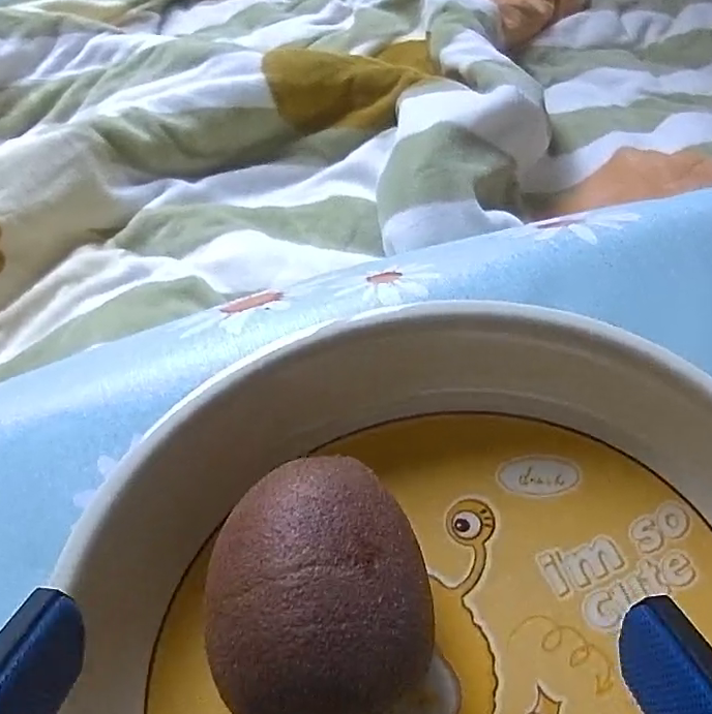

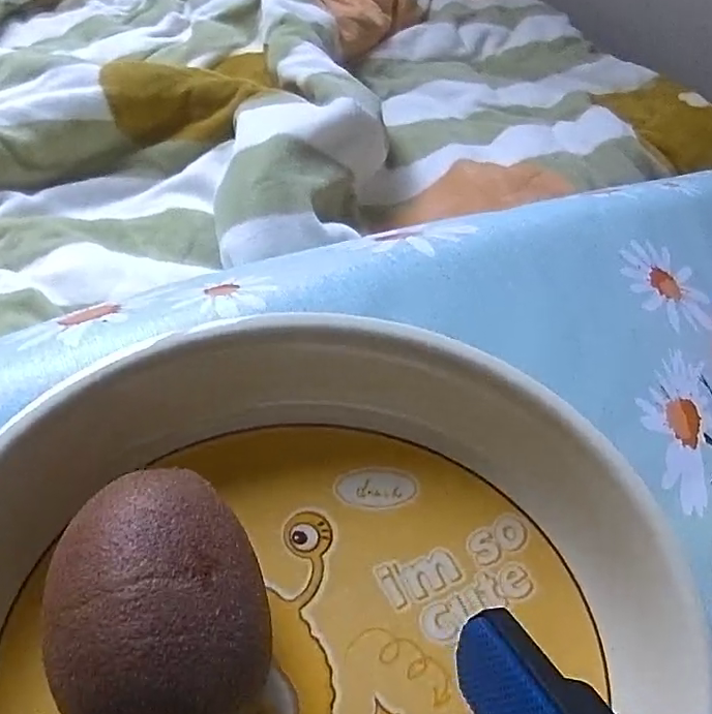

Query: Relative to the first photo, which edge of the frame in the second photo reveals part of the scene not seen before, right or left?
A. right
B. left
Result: A
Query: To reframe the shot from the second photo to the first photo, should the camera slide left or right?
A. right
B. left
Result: B
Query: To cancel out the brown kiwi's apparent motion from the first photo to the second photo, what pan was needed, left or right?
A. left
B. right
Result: A
